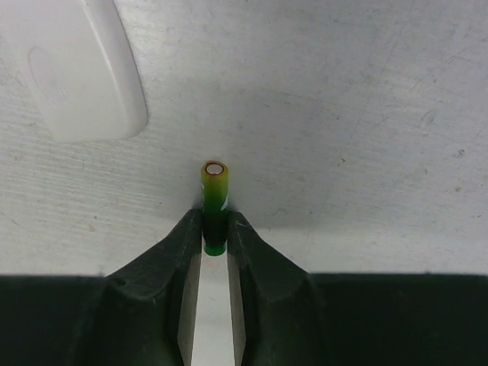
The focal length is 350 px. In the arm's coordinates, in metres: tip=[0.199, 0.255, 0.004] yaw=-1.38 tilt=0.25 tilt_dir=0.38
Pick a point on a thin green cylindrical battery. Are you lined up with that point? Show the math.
Thin green cylindrical battery: at (213, 172)
Spot straight below the gripper: (213, 217)
Error right in the image ≈ 0.001 m
Error up in the image ≈ 0.026 m
Image right, in the arm's axes = (cos(yaw), sin(yaw)) = (cos(-1.38), sin(-1.38)) = (0.190, -0.982)
Image up, in the arm's axes = (-sin(yaw), cos(yaw)) = (0.982, 0.190)
Move = error right * image right + error up * image up = 0.001 * (0.190, -0.982) + 0.026 * (0.982, 0.190) = (0.026, 0.004) m
Goal = tip + move = (0.199, 0.255) + (0.026, 0.004) = (0.225, 0.259) m
Distance to move = sqrt(0.026^2 + 0.004^2) = 0.026 m
Lined up (within 0.02 m)? 0.026 >= 0.02, so no
